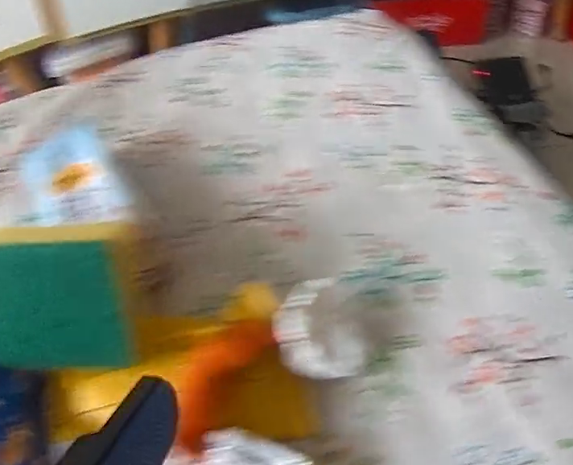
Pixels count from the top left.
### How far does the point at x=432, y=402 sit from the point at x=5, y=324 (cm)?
19.4 centimeters

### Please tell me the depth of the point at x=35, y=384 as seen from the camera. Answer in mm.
213 millimeters

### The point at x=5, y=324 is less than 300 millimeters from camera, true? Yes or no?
Yes

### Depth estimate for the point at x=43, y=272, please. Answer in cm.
18.8 centimeters

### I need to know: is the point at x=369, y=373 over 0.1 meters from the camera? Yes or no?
Yes

